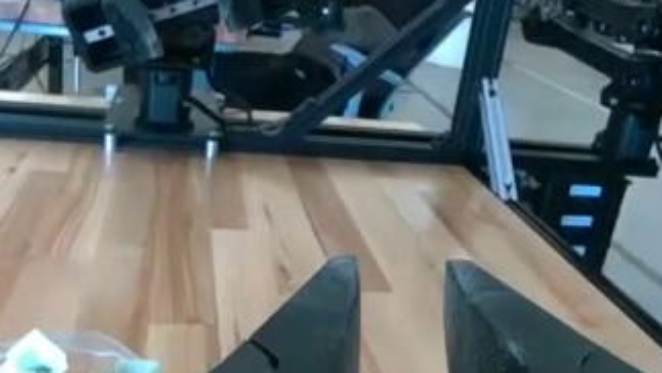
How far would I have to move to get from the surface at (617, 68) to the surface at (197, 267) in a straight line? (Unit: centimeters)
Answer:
They're about 63 cm apart.
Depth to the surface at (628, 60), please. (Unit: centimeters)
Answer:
Approximately 84 cm.
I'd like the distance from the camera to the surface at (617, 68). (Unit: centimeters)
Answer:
Looks like 86 cm.
